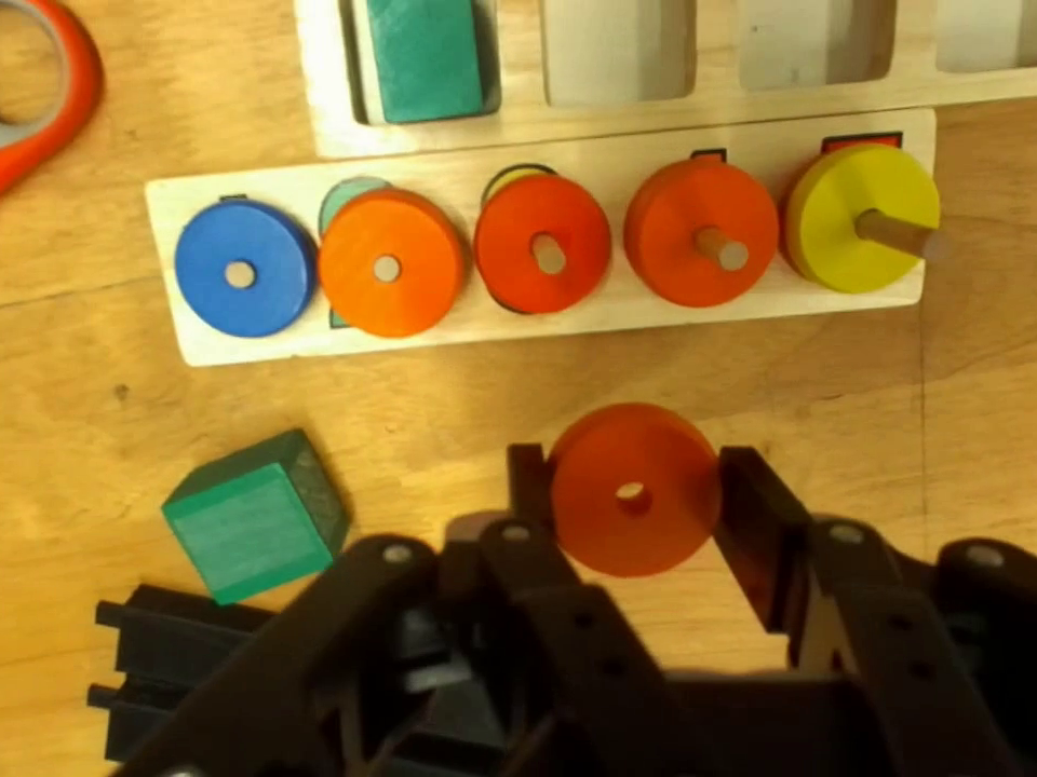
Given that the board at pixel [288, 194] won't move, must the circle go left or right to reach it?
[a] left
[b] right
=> a
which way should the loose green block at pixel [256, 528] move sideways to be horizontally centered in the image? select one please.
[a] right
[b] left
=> a
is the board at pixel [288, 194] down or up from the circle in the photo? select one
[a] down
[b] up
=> b
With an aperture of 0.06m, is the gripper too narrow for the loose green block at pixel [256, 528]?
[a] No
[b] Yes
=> a
